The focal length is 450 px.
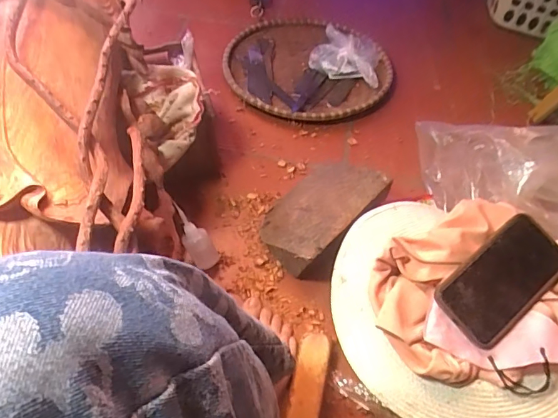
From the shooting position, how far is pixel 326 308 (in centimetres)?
62.0

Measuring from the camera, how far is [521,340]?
1.578 feet

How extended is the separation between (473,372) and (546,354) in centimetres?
7.6

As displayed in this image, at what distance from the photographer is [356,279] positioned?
567mm

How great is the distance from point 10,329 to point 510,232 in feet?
1.719

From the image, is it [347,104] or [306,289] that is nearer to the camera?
[306,289]

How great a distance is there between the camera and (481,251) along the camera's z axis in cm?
51.6

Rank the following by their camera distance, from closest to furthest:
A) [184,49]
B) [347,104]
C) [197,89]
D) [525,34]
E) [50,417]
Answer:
1. [50,417]
2. [197,89]
3. [184,49]
4. [347,104]
5. [525,34]

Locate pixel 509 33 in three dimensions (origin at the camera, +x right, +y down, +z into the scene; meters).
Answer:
(0.536, -0.408, 1.046)

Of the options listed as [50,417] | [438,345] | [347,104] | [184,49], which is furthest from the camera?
[347,104]

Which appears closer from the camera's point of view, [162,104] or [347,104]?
[162,104]

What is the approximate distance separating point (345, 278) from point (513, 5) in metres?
0.777

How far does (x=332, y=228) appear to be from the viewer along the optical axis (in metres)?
0.609

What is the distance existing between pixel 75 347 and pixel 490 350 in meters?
0.468

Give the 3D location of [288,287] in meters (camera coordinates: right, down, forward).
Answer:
(0.014, 0.111, 0.636)

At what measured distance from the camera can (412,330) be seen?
1.631 feet

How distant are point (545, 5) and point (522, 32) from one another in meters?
0.073

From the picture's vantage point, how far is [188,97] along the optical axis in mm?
610

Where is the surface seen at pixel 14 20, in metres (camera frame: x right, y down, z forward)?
(-0.267, -0.191, 0.454)

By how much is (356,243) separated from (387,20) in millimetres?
770

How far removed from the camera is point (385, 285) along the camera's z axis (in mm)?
532

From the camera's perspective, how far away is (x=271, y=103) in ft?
2.792

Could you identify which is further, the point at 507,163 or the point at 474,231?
the point at 507,163
